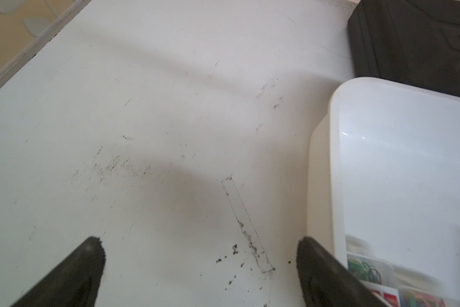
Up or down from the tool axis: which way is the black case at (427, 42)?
Up
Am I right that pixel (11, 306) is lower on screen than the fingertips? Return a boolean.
True
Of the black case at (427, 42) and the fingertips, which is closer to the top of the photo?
The black case at (427, 42)
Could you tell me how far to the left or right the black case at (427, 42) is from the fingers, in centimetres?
Right: 26.1 cm
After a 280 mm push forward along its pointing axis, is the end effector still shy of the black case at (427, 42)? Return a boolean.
False
